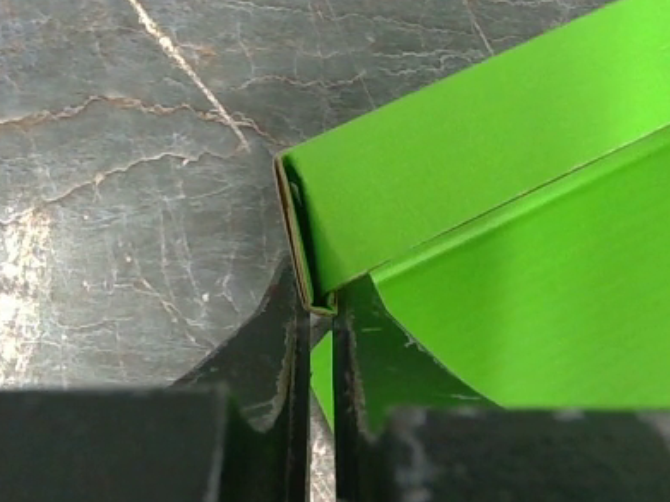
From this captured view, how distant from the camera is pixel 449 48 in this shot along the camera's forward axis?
19.1cm

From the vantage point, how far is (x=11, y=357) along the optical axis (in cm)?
16.9

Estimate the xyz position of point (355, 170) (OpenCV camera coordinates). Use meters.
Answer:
(0.003, -0.013, 0.107)

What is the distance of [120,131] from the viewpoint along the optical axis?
0.172 metres

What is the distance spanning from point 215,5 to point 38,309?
0.091 metres

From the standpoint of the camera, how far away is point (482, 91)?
109 mm

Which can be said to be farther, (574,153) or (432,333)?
(432,333)

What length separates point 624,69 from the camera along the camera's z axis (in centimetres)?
10.9

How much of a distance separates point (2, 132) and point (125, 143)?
1.18 inches

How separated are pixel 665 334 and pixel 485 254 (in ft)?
0.185

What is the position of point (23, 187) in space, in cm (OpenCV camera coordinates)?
(-7.9, -1.6, 16.8)

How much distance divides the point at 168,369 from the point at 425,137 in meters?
0.103

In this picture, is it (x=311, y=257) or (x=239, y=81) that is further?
(x=239, y=81)

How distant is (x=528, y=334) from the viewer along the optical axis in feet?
0.616

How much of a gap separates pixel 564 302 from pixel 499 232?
0.088 ft

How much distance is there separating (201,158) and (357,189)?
8.2 cm

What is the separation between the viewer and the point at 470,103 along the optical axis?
109 millimetres

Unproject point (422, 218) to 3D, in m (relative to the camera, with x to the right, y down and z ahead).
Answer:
(0.014, -0.005, 0.105)

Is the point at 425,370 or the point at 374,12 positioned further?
the point at 374,12

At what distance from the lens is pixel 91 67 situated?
17.0 cm

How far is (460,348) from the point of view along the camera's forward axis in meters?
0.186
